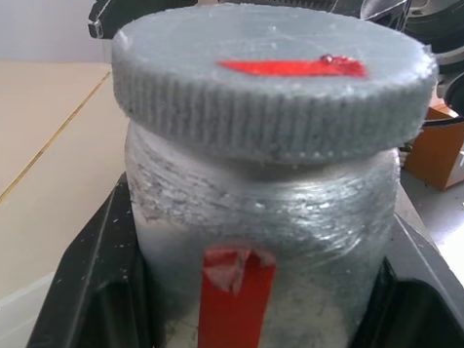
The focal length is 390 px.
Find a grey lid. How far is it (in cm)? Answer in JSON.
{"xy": [337, 103], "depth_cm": 4.9}
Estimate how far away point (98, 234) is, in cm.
6.7
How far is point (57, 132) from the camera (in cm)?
44.4
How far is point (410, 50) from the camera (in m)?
0.061
